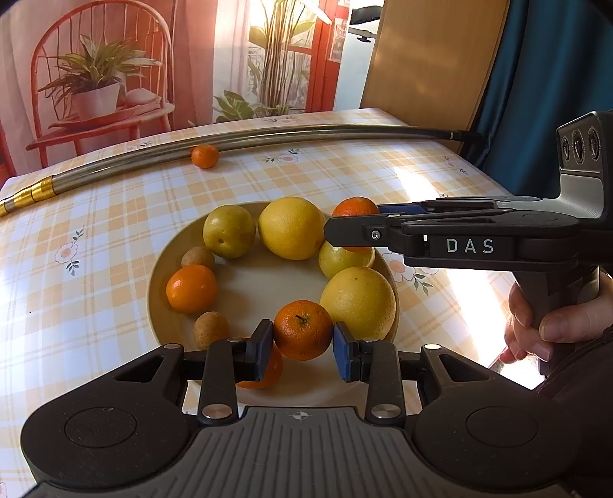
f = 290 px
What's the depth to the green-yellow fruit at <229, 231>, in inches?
8.8

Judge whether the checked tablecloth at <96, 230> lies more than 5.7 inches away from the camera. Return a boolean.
true

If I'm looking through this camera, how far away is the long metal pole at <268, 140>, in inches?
16.2

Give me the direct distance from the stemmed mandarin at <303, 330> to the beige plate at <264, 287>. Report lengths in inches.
4.2

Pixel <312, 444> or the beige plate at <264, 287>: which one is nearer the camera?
pixel <312, 444>

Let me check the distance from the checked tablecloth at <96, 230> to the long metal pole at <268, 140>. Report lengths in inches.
10.9

